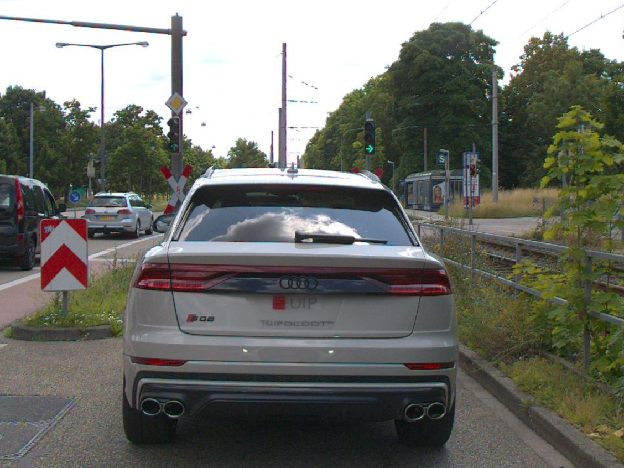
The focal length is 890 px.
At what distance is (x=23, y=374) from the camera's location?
7429mm

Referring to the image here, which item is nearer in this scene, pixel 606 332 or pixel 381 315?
pixel 381 315

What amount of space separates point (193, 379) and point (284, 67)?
53679mm

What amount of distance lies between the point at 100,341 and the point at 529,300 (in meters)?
4.40

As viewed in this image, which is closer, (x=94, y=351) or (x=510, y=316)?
(x=510, y=316)

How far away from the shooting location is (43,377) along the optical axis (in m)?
7.31

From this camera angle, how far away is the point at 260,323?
4.65 m

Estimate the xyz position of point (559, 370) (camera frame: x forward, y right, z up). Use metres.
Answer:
(6.87, 1.88, -0.99)

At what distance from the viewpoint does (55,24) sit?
2191 centimetres

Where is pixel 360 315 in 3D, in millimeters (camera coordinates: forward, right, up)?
(4730, 259, -407)

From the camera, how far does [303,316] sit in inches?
184

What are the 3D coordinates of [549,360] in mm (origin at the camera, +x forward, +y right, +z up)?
(7424, 1952, -988)

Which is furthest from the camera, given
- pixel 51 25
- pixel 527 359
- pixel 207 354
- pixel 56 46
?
pixel 56 46

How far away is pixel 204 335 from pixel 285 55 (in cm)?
5381

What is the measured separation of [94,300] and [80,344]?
7.56 ft

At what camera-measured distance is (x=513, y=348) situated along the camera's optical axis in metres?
7.73

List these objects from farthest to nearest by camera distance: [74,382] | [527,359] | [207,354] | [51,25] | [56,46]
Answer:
[56,46]
[51,25]
[527,359]
[74,382]
[207,354]

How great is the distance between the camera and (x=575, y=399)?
6.12 meters

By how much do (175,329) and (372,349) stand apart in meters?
1.03

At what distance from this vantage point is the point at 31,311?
11656mm

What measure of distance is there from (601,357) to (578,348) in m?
0.75

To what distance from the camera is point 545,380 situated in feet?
22.1

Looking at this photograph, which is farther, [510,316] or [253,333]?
[510,316]
